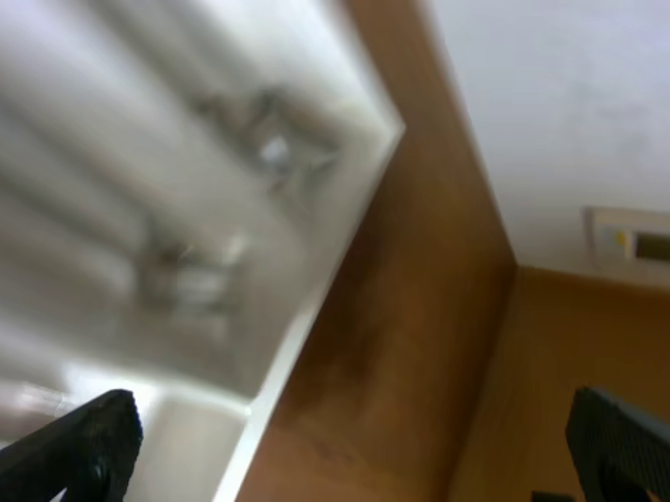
Tell me how far into the scene point (432, 356) sits, measured from the camera. Measure in cm. Digits only.
Answer: 57.4
depth from camera for point (316, 368)
Measure in cm. Digits only.
Answer: 38.5
Depth ordering question: point (3, 428) in front of point (277, 234) relative to the camera? Reply YES or NO.
Answer: YES
If I drew a straight line from point (432, 356) to point (3, 428), how long would it be, in cm? Digits only.
Answer: 46.1
which one is more distant point (64, 336) or point (540, 470)
Answer: point (540, 470)
What's the as-the-crow-flies distance from point (540, 470) to point (277, 234), in cm? Digits only.
Answer: 63.4
